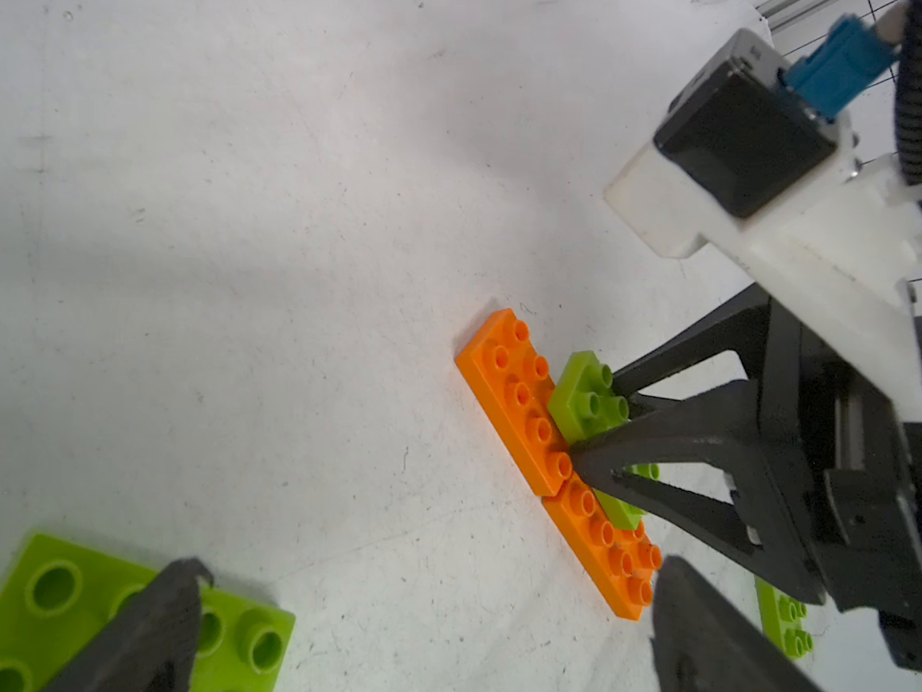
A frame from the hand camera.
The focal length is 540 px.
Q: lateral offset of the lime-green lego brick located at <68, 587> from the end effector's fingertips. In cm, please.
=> left 6.6 cm
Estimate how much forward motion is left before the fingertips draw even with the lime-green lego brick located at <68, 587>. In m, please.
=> 0.006 m
